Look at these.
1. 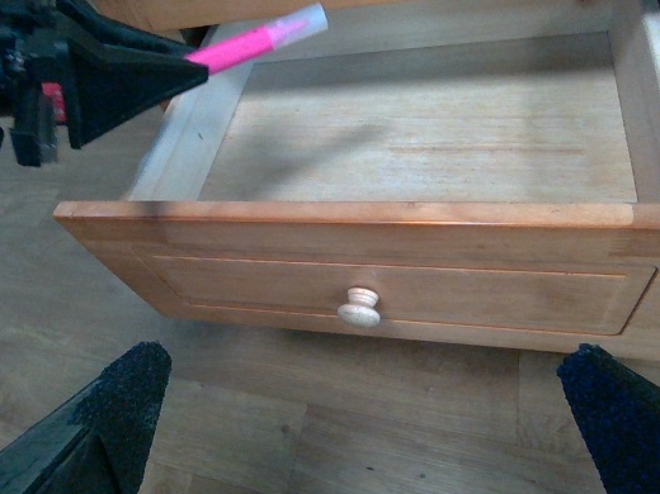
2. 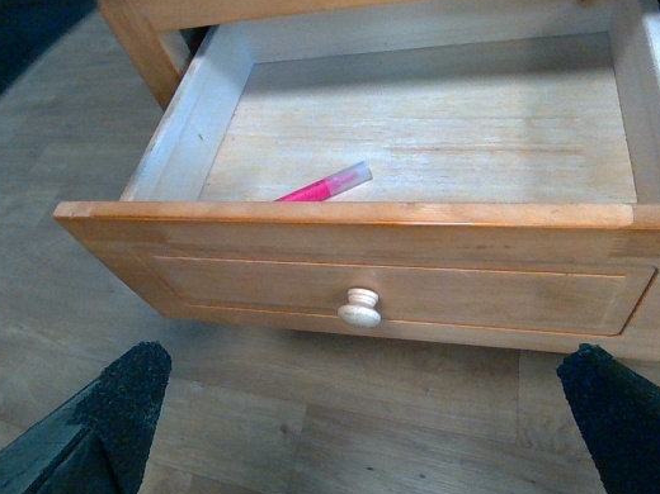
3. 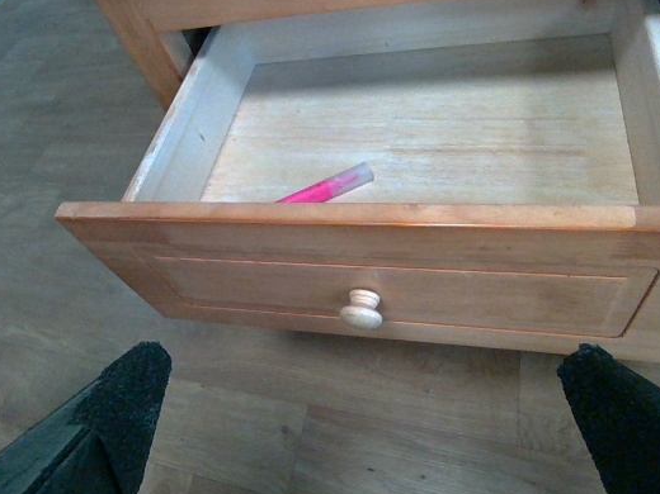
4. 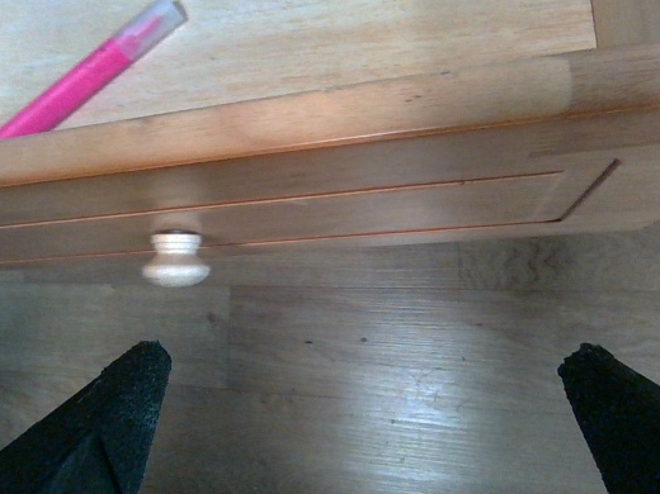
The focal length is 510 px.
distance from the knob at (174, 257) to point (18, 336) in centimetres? 54.0
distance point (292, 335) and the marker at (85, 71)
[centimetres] 33.7
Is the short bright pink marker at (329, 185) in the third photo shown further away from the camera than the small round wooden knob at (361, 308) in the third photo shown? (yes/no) yes
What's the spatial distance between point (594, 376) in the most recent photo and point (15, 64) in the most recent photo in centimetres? 32.3
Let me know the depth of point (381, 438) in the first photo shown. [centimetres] 58.2
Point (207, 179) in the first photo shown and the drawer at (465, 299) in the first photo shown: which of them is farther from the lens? point (207, 179) in the first photo shown
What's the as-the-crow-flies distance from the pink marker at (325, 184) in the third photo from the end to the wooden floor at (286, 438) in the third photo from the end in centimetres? 35.4
